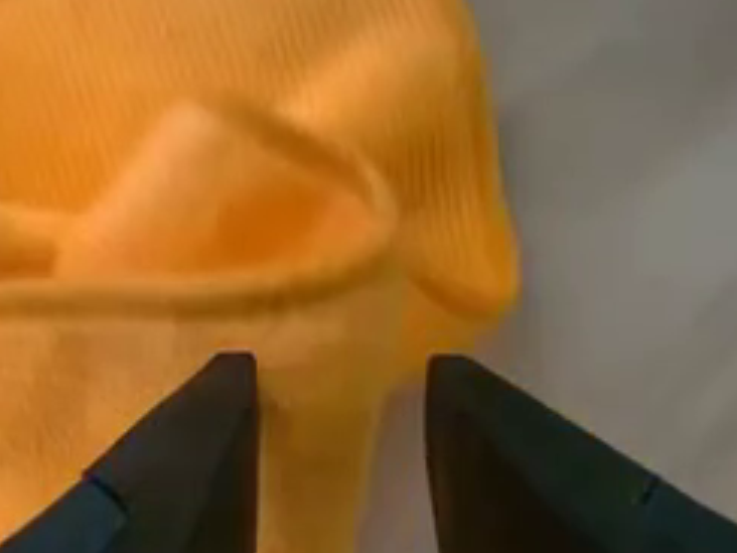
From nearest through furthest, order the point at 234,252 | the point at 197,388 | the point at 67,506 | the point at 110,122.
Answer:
the point at 67,506 < the point at 197,388 < the point at 234,252 < the point at 110,122

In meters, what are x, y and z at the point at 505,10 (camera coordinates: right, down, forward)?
(0.024, -0.047, 0.173)

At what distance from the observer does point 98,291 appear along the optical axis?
5.08 inches

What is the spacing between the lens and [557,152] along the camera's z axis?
17.4 cm

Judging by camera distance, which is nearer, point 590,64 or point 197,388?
point 197,388

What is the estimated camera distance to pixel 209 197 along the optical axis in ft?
0.459

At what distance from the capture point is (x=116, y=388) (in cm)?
12.8

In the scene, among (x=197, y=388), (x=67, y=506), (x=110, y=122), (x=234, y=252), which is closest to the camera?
(x=67, y=506)

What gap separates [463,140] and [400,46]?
19 millimetres

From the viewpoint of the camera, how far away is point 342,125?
0.159 meters

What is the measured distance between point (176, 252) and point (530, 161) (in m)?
0.067

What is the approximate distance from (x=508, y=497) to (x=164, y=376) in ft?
0.202

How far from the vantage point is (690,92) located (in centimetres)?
17.7

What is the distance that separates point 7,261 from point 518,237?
8.6 centimetres

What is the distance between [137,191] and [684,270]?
9.6 cm

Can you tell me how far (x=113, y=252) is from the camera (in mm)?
138

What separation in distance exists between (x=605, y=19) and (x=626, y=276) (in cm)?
4.5

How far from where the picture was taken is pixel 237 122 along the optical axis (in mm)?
142

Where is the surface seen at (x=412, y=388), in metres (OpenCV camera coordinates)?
(0.007, 0.019, 0.171)

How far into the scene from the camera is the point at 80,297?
5.07 inches

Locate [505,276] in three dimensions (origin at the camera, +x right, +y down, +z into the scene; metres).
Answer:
(0.022, 0.000, 0.166)

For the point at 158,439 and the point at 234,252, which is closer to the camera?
the point at 158,439
